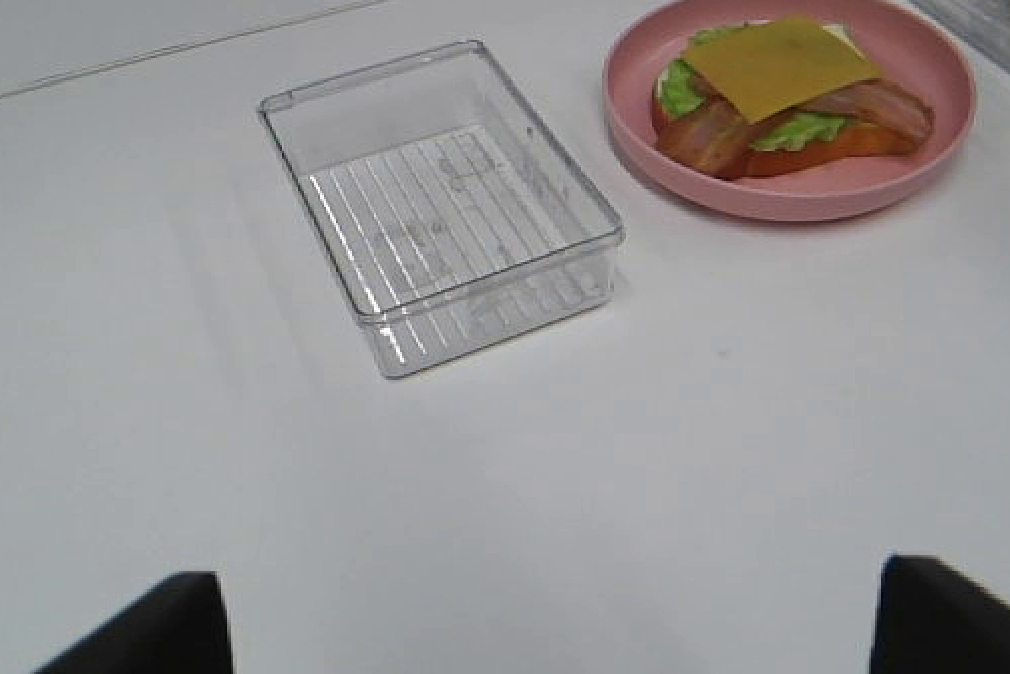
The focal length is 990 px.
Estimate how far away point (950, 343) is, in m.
0.470
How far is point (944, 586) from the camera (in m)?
0.107
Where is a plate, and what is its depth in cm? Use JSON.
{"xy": [914, 53], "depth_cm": 59.4}
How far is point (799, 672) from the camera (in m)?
0.367
